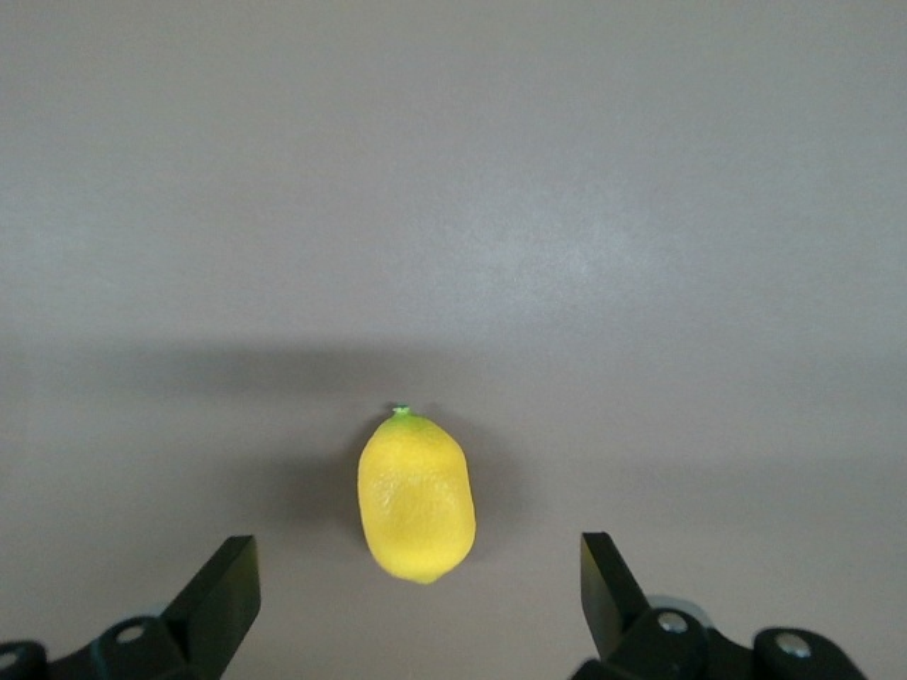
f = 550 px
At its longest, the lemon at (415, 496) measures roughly 0.089 m.
